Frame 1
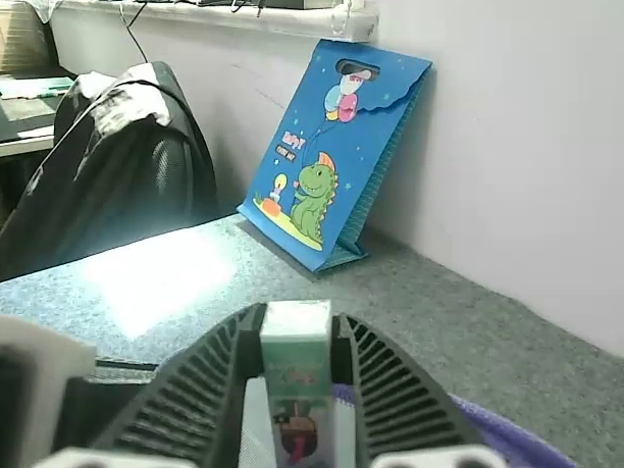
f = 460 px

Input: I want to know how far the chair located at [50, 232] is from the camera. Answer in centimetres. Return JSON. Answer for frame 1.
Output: {"value_cm": 86.8}
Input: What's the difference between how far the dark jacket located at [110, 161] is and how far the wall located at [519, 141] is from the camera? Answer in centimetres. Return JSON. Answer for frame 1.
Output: {"value_cm": 30.7}
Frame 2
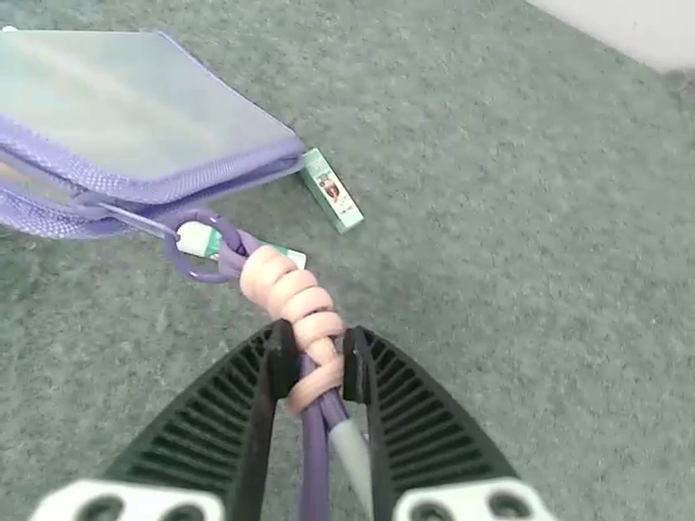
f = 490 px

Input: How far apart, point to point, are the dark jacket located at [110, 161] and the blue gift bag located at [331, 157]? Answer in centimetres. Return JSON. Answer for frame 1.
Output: {"value_cm": 39.7}
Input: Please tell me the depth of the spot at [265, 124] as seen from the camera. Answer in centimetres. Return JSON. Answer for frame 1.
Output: {"value_cm": 78.8}
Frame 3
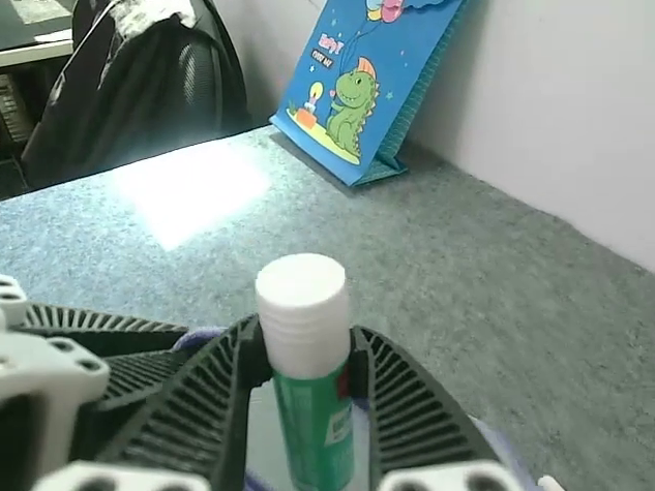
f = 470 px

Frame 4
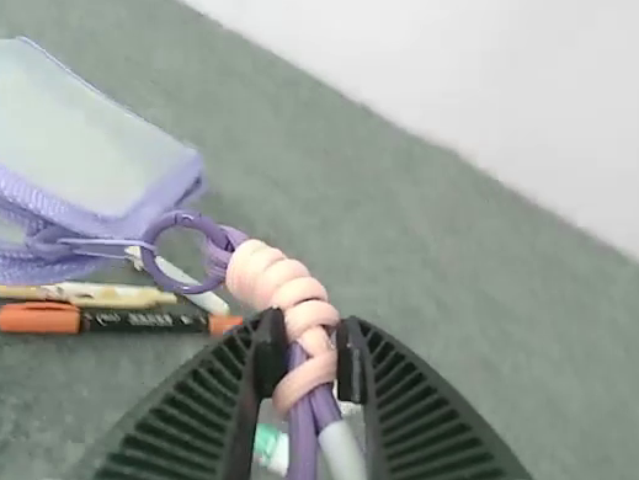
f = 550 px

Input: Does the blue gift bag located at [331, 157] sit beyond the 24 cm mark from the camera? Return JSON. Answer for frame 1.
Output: {"value": true}
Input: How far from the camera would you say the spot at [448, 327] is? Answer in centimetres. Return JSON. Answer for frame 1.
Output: {"value_cm": 45.3}
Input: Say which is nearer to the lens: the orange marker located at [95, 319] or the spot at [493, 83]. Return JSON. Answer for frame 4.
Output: {"value": "orange marker located at [95, 319]"}
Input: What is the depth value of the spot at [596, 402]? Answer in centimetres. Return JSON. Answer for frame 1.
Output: {"value_cm": 37.2}
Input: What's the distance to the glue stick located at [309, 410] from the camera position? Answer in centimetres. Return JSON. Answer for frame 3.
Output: {"value_cm": 12.1}
